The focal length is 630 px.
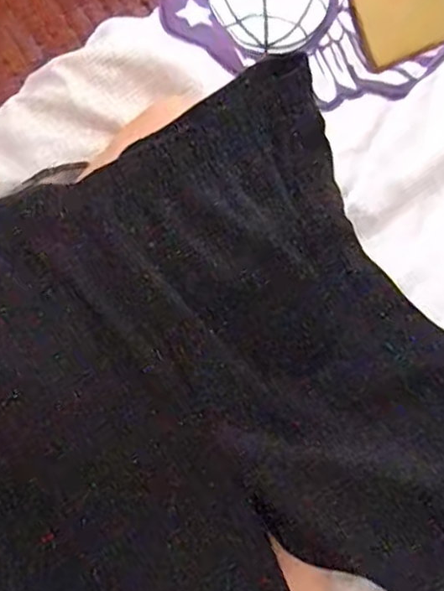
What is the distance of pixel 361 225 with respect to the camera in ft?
1.641

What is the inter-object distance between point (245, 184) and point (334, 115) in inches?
5.25

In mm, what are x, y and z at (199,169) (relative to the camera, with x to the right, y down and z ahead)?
(-15, -80, 407)

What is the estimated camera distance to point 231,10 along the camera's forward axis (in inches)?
19.84

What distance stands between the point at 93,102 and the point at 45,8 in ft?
0.559

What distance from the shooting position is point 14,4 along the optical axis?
0.574 meters

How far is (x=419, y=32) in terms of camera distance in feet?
1.733

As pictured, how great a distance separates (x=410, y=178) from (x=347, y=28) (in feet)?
0.421

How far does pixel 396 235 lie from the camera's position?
504 millimetres

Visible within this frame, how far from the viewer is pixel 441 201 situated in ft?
1.682

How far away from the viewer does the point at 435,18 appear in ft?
1.735

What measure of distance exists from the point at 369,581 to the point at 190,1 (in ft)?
1.483

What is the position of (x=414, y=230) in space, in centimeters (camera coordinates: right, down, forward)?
(15.2, -5.1, 50.7)

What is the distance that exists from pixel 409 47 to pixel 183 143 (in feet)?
0.812

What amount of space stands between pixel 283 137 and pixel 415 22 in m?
0.196

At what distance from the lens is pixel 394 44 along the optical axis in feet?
1.724

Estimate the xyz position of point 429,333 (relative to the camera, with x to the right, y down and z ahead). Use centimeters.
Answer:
(15.7, 2.9, 48.2)

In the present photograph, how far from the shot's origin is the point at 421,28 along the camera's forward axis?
529 mm
